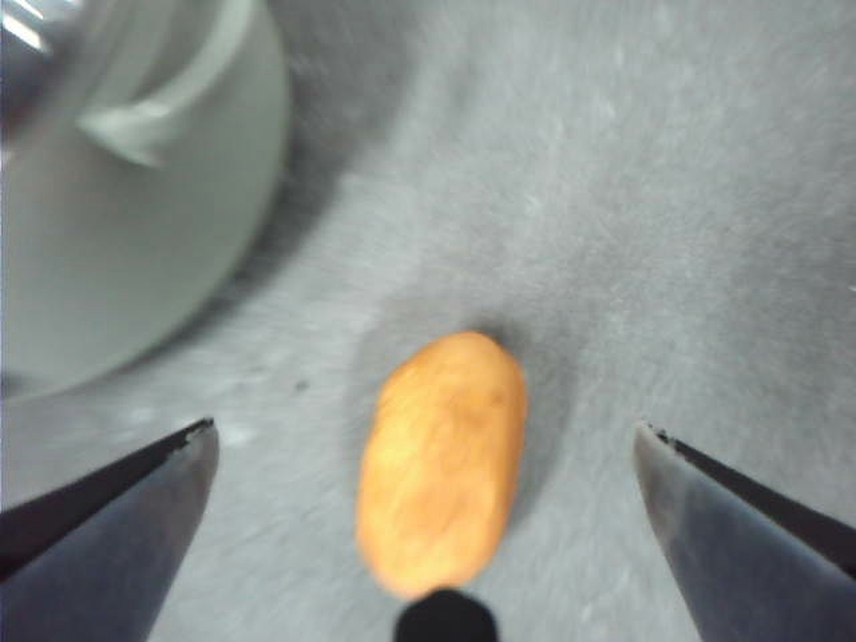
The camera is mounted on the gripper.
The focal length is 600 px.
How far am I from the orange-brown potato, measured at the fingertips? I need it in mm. The straight-line distance between the gripper tips and the orange-brown potato is 66 millimeters.
